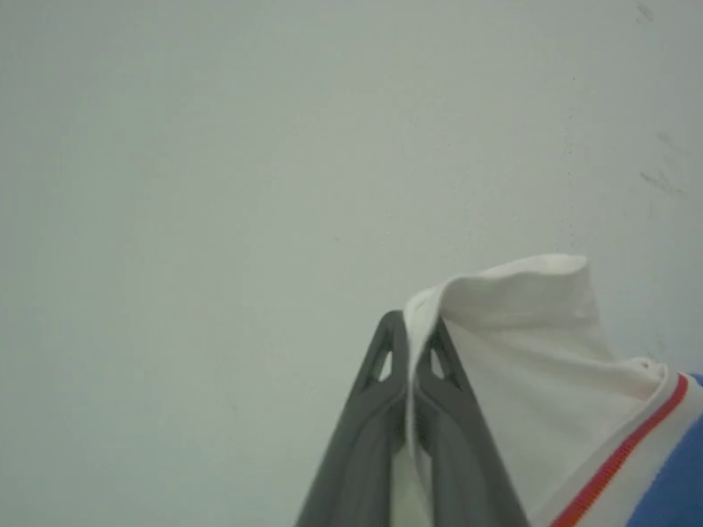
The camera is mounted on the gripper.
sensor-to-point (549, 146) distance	0.272 m.
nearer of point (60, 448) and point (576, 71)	Point (60, 448).
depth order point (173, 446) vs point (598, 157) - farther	Point (598, 157).
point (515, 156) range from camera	0.270 m.
